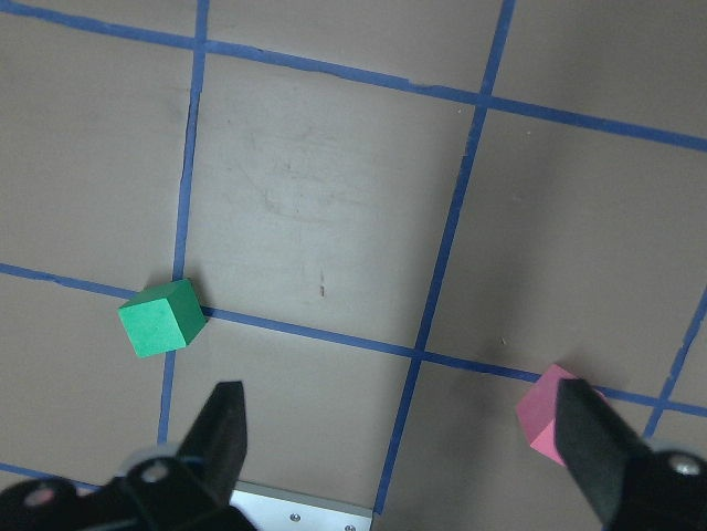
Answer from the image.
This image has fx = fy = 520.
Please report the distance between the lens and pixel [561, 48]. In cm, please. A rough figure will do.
41 cm

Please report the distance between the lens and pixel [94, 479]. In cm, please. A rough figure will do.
57 cm

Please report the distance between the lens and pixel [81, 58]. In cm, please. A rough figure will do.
44 cm

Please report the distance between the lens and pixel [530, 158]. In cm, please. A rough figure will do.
44 cm

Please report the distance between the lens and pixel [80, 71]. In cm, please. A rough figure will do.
44 cm

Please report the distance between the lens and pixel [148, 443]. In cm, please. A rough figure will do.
55 cm

